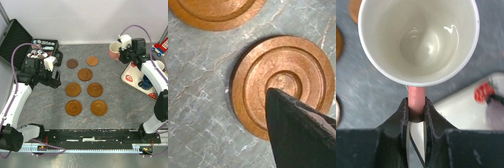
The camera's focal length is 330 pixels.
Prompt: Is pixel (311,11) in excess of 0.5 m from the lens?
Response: no

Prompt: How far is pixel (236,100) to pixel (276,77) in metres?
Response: 0.048 m

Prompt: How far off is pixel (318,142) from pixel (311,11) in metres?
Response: 0.271 m

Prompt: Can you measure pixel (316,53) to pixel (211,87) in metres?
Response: 0.111 m

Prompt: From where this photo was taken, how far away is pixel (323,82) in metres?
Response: 0.366 m

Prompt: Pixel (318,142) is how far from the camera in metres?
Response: 0.104 m

